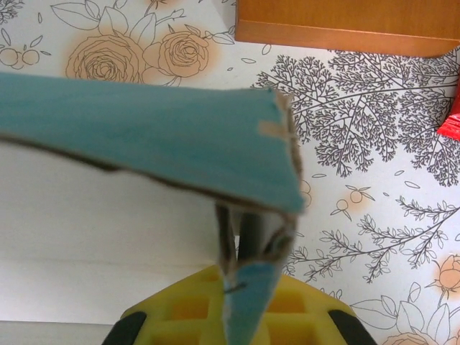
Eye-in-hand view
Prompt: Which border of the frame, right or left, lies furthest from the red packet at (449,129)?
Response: Left.

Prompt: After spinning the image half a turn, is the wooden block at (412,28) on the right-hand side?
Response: No.

